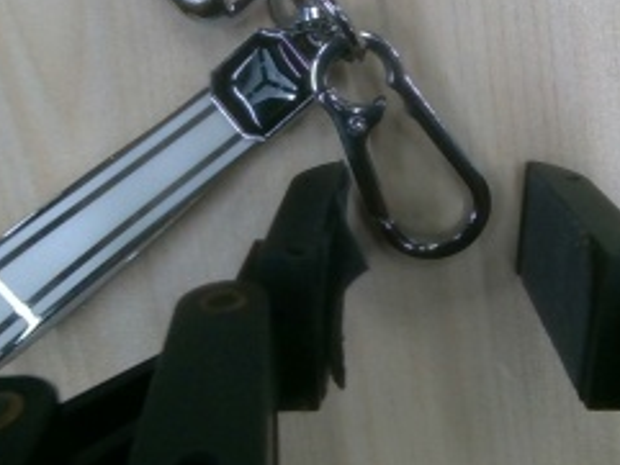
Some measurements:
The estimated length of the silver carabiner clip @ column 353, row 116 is 0.046 m.
